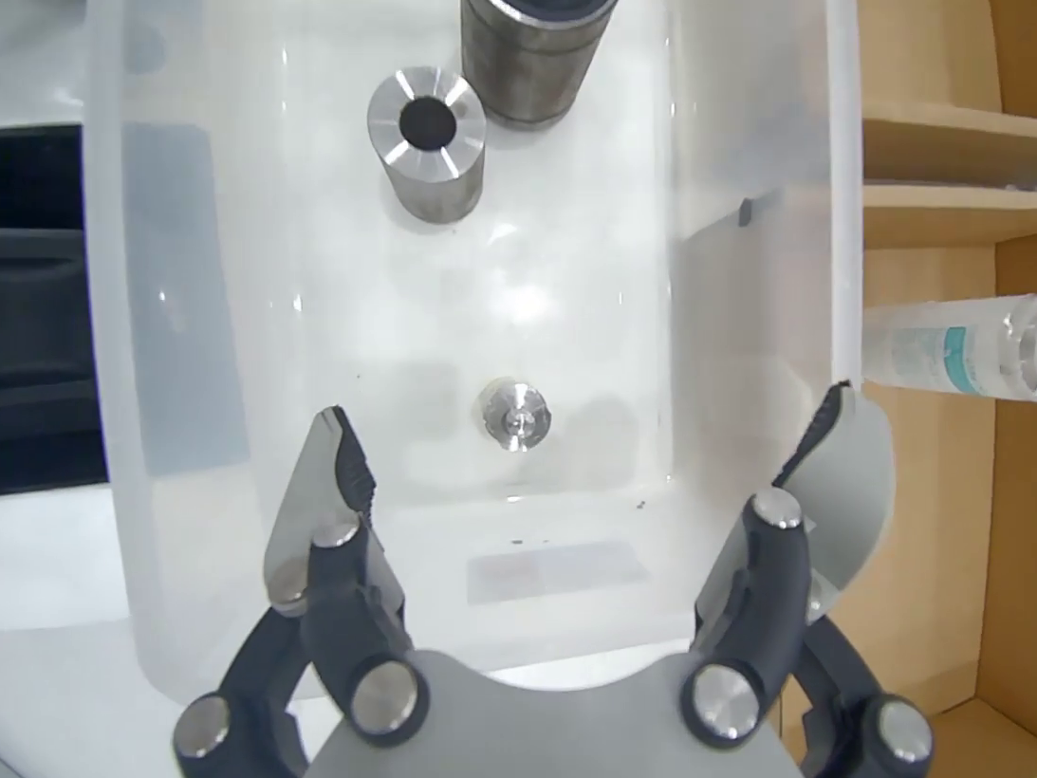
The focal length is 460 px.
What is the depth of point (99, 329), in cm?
9.3
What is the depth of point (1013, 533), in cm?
26.4
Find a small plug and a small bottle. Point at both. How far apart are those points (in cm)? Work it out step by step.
Small plug: pixel (511, 416), depth ≈ 16.6 cm
Small bottle: pixel (971, 349), depth ≈ 16.4 cm
Offset in the image plane ≈ 17.6 cm
Depth offset = 16.6 - 16.4 = 0.2 cm
Distance = sqrt(offset in the image plane^2 + depth offset^2) = sqrt(17.6^2 + 0.2^2) = 17.6 cm
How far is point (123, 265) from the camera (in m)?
0.09
